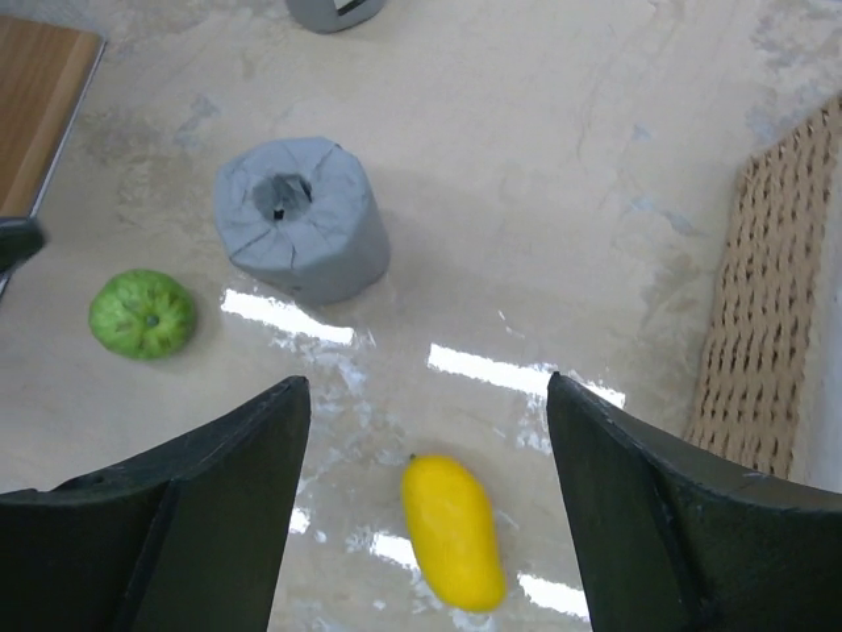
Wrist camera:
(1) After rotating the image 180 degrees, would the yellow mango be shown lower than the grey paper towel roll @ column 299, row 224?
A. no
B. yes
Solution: A
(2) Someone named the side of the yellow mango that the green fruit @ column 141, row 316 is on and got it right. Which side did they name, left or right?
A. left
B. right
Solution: A
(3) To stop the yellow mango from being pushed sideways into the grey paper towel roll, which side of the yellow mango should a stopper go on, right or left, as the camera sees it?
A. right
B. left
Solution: B
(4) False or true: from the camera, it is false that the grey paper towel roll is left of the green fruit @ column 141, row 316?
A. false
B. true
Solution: B
